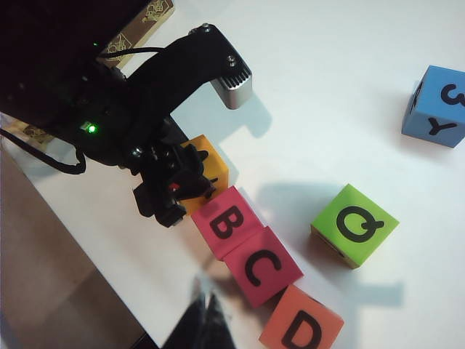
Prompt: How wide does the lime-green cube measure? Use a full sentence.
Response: The physical width of the lime-green cube comes out to 0.051 m.

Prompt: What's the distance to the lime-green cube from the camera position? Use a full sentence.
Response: The lime-green cube appears at a camera distance of 0.279 m.

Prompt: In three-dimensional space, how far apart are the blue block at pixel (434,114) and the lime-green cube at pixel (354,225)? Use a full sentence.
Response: The estimated distance from the lime-green cube at pixel (354,225) to the blue block at pixel (434,114) is 0.123 m.

